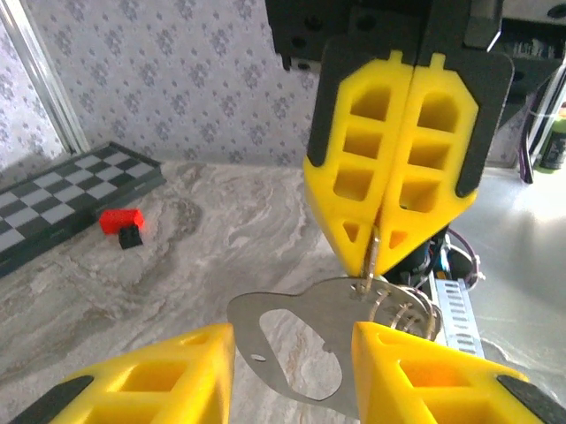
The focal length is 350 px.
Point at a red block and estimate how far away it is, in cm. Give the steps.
Location: (112, 220)
Endpoints: (99, 221), (143, 221)
Size in pixels = 143 - 99 = 44 px
Real size: about 6.9 cm
Depth = focal length * real size / size in pixels = 350 * 6.9 / 44 = 54.9 cm
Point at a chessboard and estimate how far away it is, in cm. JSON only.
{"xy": [48, 208], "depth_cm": 57.7}
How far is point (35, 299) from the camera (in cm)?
47.6
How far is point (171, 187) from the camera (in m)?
0.685
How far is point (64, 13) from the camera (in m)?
0.694
